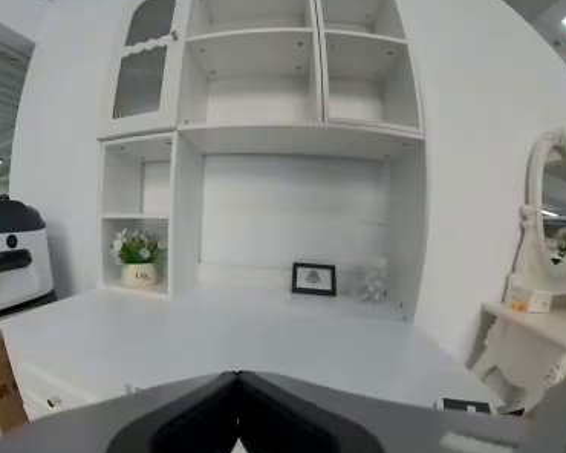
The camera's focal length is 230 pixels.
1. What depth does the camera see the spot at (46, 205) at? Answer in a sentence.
Along the camera's viewing axis, the spot at (46, 205) is 85.7cm out.
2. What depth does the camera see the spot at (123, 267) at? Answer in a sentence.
Along the camera's viewing axis, the spot at (123, 267) is 62.9cm out.
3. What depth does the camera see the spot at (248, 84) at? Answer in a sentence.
Along the camera's viewing axis, the spot at (248, 84) is 84.7cm out.
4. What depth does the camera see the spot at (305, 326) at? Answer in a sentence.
Along the camera's viewing axis, the spot at (305, 326) is 53.1cm out.
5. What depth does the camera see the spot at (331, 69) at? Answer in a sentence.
Along the camera's viewing axis, the spot at (331, 69) is 79.0cm out.
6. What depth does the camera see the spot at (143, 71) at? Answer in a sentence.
Along the camera's viewing axis, the spot at (143, 71) is 59.5cm out.
